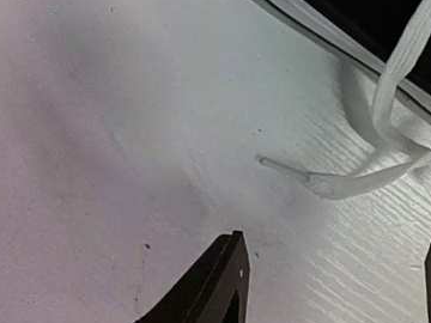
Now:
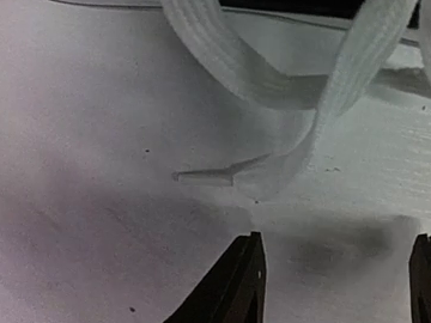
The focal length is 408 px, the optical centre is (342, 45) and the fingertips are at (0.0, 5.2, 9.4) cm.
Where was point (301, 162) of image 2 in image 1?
[368, 186]
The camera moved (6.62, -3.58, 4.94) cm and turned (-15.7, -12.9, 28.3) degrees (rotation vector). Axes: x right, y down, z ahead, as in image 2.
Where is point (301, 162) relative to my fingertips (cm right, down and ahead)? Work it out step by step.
In image 1: (368, 186)
Lens distortion: small
With the camera's turn undone = (368, 186) rotated by (15.7, 12.9, -28.3) degrees = (495, 26)
Parallax in x = 495 - 301 = 194 px
Pixels from centre = 495 - 342 = 153 px
Depth = (focal length * move right - pixels from centre * move ahead) / parallax = (408 * 6.62 - 153 * 4.94) / 194 = (2700.96 - 755.82) / 194 = 1945.14 / 194 = 10.0 cm
Right of the camera ≈ -1.1 cm
Down from the camera ≈ 3.0 cm
Offset = (right, down, depth) - fingertips = (-1.1, 3.0, 10.0) - (0.0, 5.2, 9.4) = (-1.1, -2.2, 0.6) cm
Between the fingers? no
